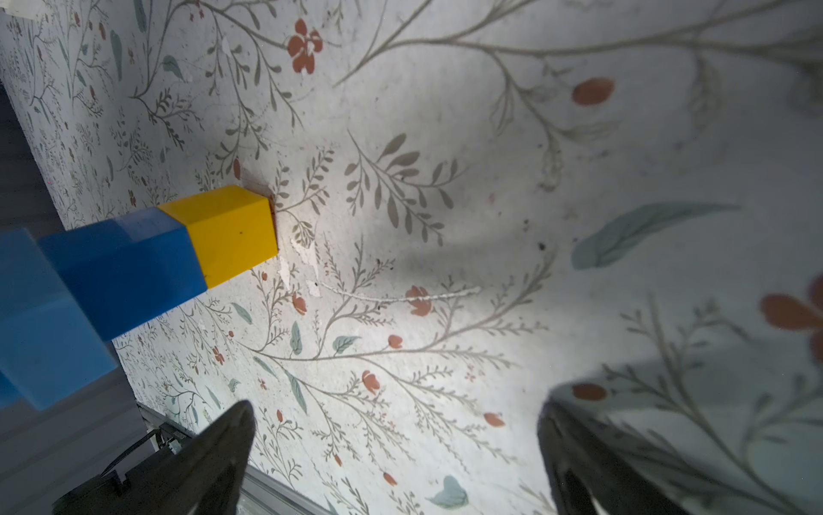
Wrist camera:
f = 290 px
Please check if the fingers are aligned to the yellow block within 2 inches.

Nope.

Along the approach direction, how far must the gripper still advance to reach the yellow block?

About 2.5 inches.

